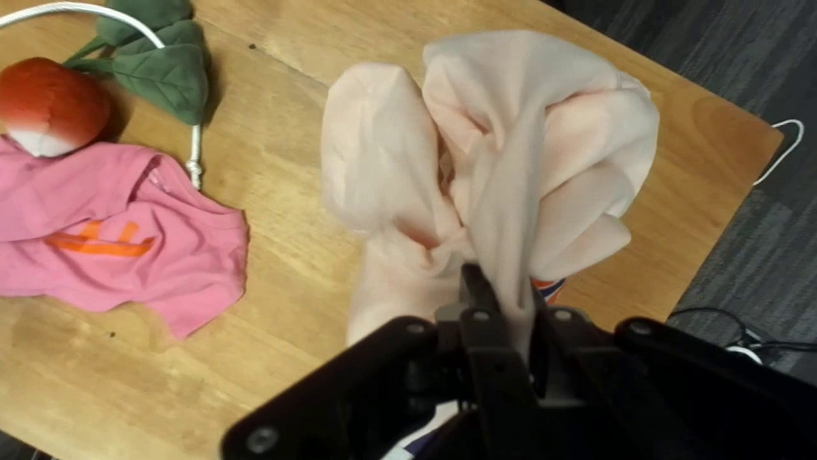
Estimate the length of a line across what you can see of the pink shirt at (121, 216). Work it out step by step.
True size ≈ 14.6 cm
Endpoints: (114, 306), (127, 145)
Size in the image = √((127 - 114)² + (306 - 145)²) = 162 px
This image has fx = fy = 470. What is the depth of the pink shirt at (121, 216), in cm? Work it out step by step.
Depth = focal length × true size / size in the image = 470 × 14.6 / 162 = 42.4 cm
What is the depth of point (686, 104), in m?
0.391
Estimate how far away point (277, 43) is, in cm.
40.8
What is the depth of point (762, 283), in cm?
126.7
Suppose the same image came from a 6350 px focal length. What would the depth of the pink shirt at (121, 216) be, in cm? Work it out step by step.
Depth = focal length × true size / size in the image = 6350 × 14.6 / 162 = 572.3 cm
